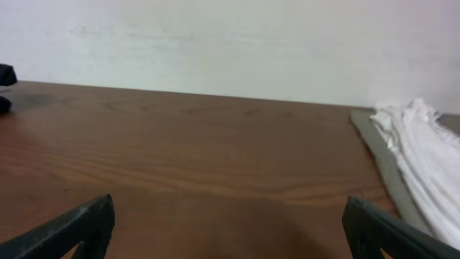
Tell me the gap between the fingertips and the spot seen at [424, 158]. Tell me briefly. My estimate: 43.0cm.
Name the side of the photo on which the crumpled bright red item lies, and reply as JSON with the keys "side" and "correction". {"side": "right", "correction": "The crumpled item is white, not bright red."}
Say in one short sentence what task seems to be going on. A gripper seems to be working over a wooden table, perhaps to handle the white fabric-like item on the right.
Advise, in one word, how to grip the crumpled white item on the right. Gently
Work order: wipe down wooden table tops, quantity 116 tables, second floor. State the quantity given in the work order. 116 tables
